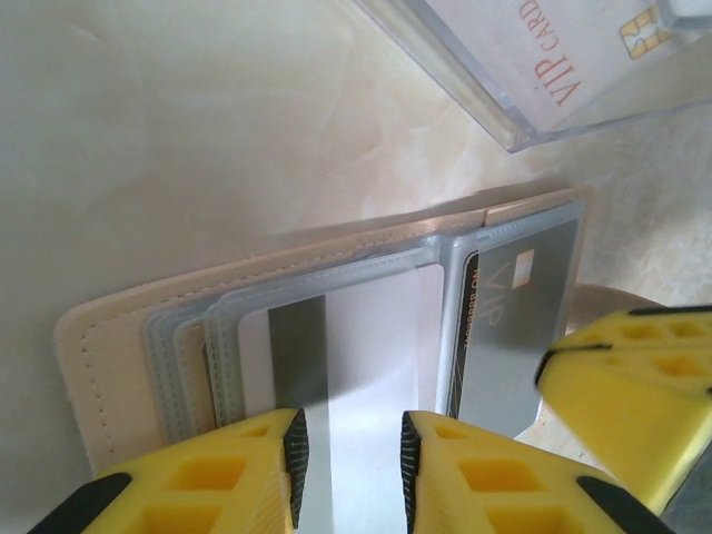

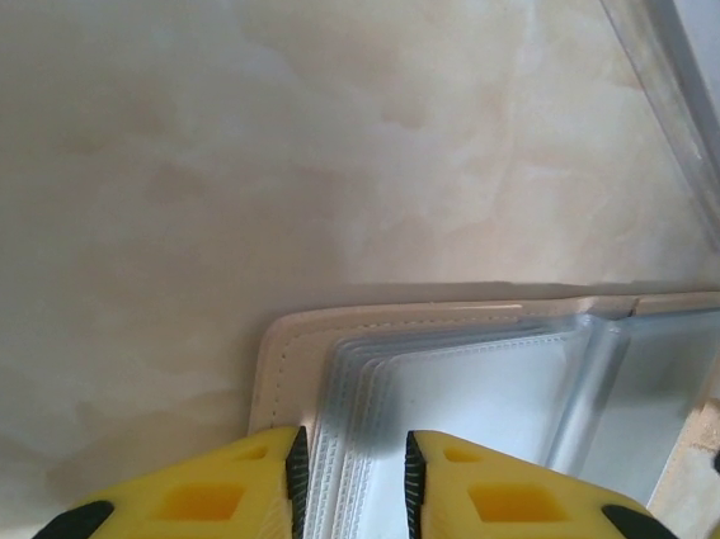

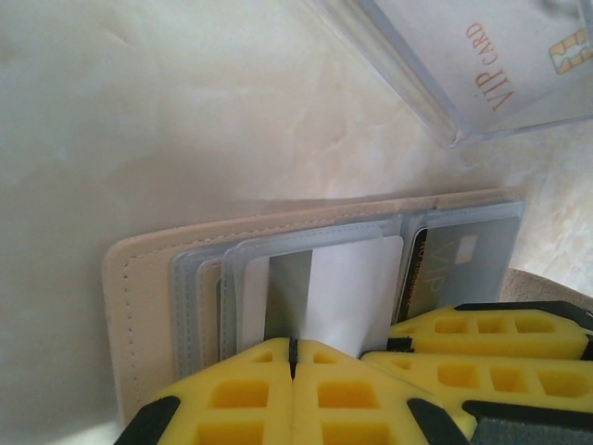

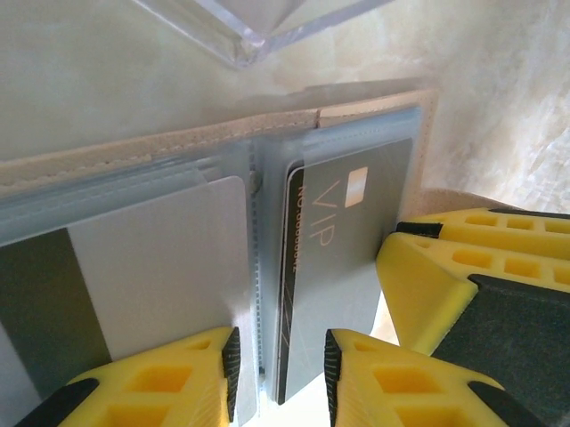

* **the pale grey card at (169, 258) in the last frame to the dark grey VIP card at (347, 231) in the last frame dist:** 55mm
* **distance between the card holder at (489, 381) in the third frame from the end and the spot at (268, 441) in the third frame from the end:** 58mm
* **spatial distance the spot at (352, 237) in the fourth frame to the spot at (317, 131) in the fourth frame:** 36mm
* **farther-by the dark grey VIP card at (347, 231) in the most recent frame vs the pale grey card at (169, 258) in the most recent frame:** 33mm
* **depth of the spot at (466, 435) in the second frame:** 121mm
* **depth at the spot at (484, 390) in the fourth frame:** 60mm
